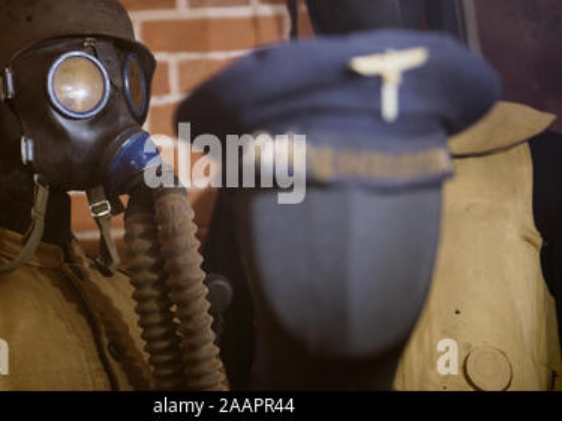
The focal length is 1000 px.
- the rubber face mask at 81,113 depth from viewpoint: 4 feet
- viewer distance to the corrugated breathing hose at 171,291: 4 feet
- the gas mask lens at 78,84 depth: 4 feet
- depth reading for the helmet chin strap at 98,214: 4 feet
- the red brick at 212,33 z-depth: 4 feet
